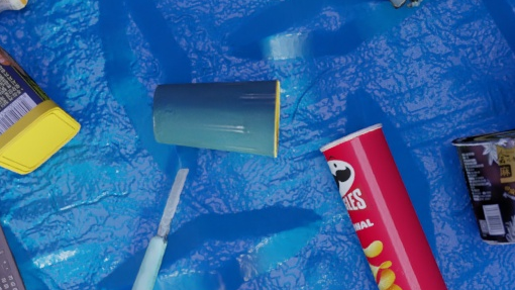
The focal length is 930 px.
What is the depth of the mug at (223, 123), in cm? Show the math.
Opposite edges: (152, 118), (279, 118)
Real span ≈ 12.8 cm
Span in the image = 279 - 152 = 127 px
Distance from the camera = focal length × real span / span in the image = 930 × 12.8 / 127 = 93.7 cm
